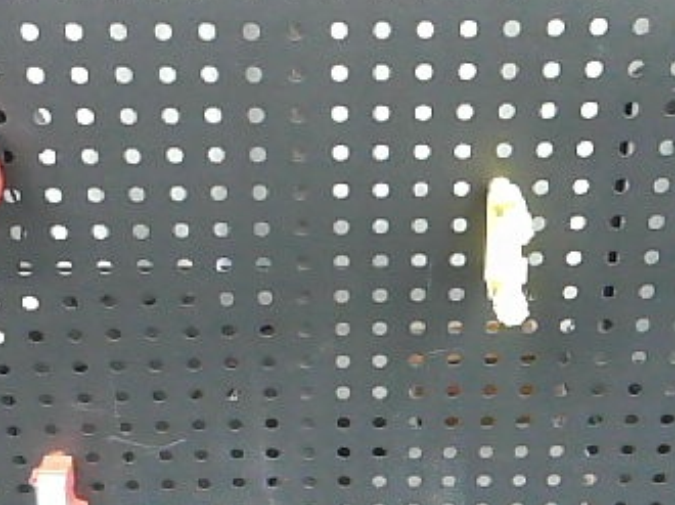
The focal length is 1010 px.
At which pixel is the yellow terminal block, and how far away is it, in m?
(506, 266), 0.367 m
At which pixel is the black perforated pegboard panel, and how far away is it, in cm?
(183, 260), 40.4 cm
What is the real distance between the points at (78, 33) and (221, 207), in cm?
8.3
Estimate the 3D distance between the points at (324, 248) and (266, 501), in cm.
12.9
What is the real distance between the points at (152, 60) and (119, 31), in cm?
1.5
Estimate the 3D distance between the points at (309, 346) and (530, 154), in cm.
12.3
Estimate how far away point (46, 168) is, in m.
0.384
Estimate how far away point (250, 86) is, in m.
0.373
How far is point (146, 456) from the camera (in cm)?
44.8
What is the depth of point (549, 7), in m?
0.364
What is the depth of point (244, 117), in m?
0.379
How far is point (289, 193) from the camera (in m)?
0.394
